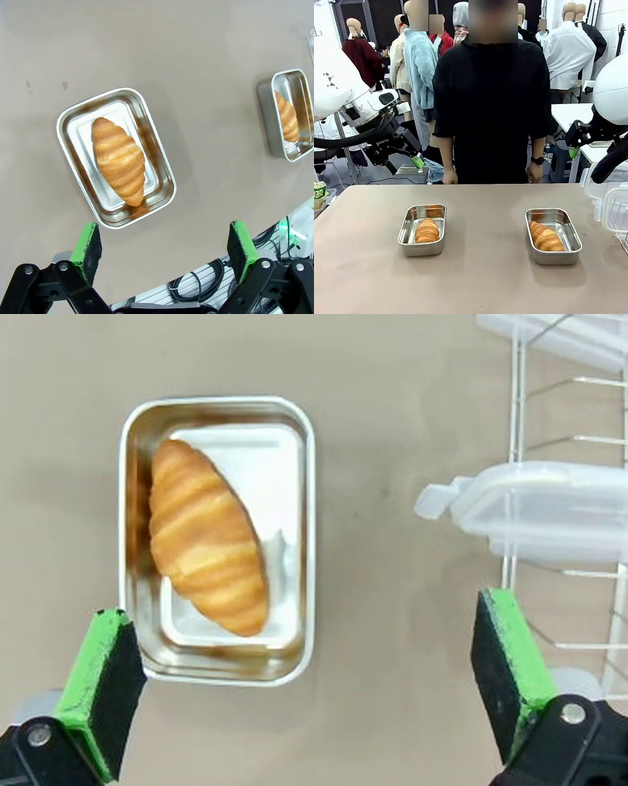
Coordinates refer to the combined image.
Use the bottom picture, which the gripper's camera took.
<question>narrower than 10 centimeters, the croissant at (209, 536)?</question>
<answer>Yes.</answer>
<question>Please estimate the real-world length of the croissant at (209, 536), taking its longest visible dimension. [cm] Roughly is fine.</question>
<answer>About 13 centimeters.</answer>
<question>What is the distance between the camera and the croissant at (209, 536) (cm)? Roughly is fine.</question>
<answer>About 38 centimeters.</answer>
